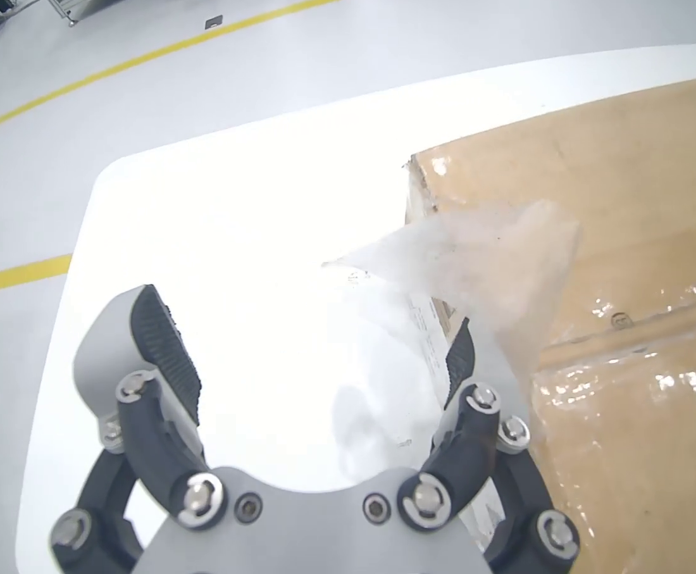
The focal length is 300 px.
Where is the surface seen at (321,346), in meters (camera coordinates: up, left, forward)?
(-0.060, 0.027, 0.305)

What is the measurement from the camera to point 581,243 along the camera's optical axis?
14.0 cm

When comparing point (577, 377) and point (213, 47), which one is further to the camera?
point (213, 47)

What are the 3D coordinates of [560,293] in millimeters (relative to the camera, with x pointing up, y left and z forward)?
(-3, -88, 130)

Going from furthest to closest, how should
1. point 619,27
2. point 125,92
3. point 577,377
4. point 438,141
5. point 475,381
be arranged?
point 125,92 > point 619,27 > point 438,141 > point 577,377 > point 475,381

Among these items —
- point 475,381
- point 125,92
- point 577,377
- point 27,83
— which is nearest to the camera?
point 475,381

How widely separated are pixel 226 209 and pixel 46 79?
9.412 ft

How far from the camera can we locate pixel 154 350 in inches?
3.39

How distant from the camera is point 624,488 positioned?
4.03 inches

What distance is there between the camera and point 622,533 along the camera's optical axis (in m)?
0.10

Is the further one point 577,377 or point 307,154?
point 307,154

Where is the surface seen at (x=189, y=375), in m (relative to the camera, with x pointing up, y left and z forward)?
(-0.032, 0.057, 0.103)

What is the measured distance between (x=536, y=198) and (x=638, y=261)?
50 mm

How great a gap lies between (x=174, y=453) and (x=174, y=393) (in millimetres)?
29

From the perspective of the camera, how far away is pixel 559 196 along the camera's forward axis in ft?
0.50

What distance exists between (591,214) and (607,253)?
21 mm

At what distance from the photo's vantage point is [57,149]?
1491 mm

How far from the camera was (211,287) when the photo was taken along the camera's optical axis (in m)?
0.35

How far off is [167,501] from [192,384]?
0.05 m

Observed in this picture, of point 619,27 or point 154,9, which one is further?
point 154,9

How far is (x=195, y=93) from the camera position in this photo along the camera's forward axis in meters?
1.49

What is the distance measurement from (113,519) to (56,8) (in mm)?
3879

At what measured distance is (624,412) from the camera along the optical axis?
4.36 inches
